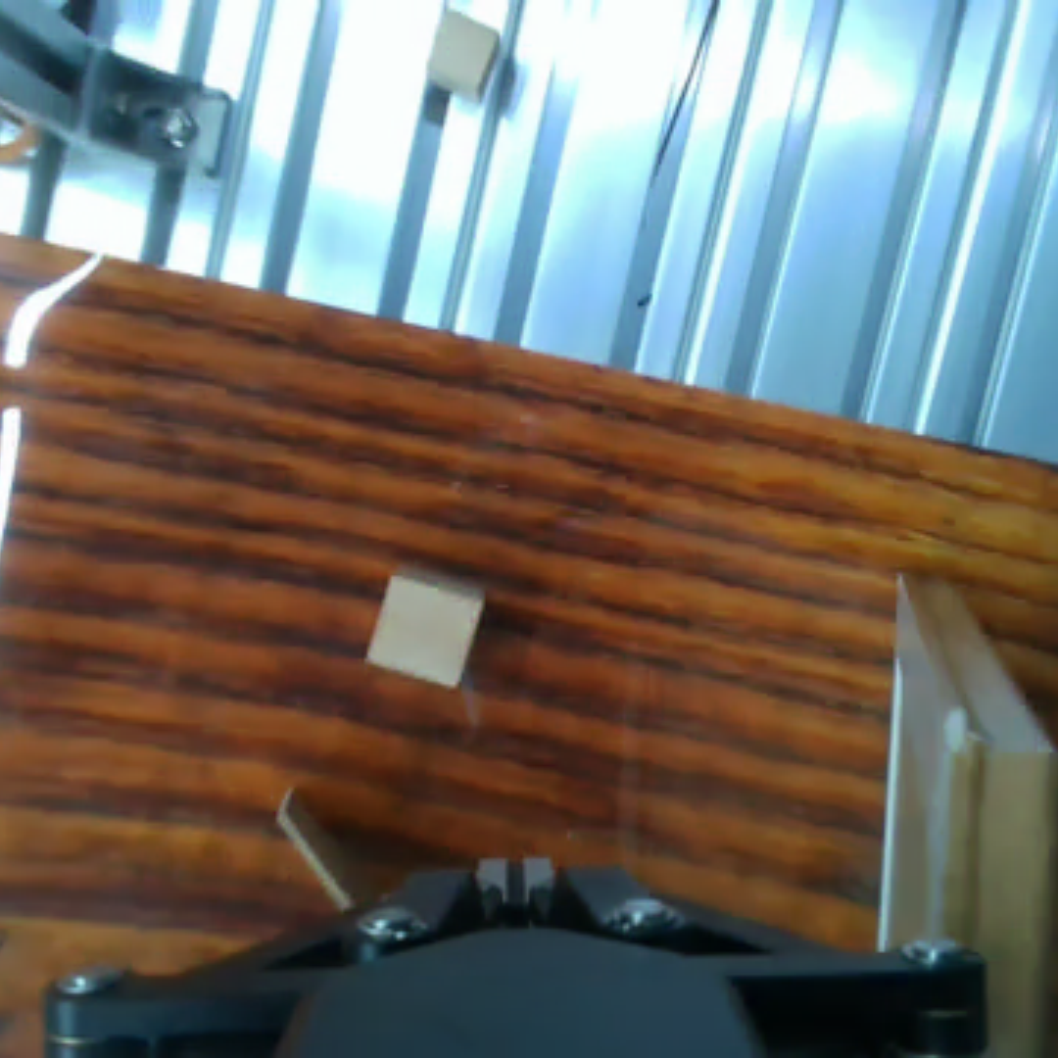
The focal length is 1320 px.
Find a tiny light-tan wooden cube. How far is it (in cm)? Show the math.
Pixel: (430, 603)
Endpoints: (379, 612), (472, 640)
Apparent span = √((472 − 379)² + (640 − 612)²) = 97 px
Real span ≈ 3.1 cm
Depth = focal length × real span / apparent span = 1320 × 3.1 / 97 = 42.2 cm
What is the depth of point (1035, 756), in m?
0.195
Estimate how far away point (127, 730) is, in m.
0.451
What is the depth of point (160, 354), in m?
0.443
